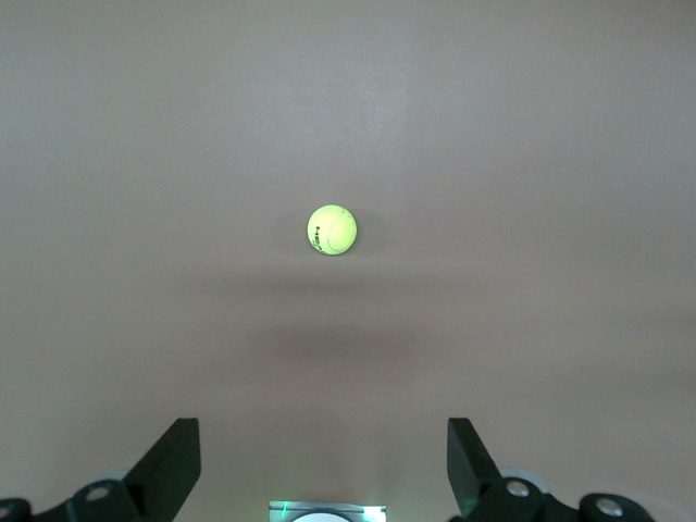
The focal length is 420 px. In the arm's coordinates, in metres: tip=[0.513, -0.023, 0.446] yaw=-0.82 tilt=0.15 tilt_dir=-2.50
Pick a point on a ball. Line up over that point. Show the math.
Ball: at (332, 231)
Where the gripper would land: (348, 240)
Offset right in the picture ≈ -0.020 m
Offset up in the picture ≈ 0.016 m
Picture right, in the arm's axes = (cos(yaw), sin(yaw)) = (cos(-0.82), sin(-0.82)) = (0.682, -0.731)
Picture up, in the arm's axes = (-sin(yaw), cos(yaw)) = (0.731, 0.682)
Move = offset right × picture right + offset up × picture up = -0.020 × (0.682, -0.731) + 0.016 × (0.731, 0.682) = (-0.002, 0.026) m
New position = tip + move = (0.513, -0.023) + (-0.002, 0.026) = (0.511, 0.003) m
Length of the move = √((-0.002)² + 0.026²) = 0.026 m
Lined up already (within 0.02 m)? 0.026 ≥ 0.02, so no
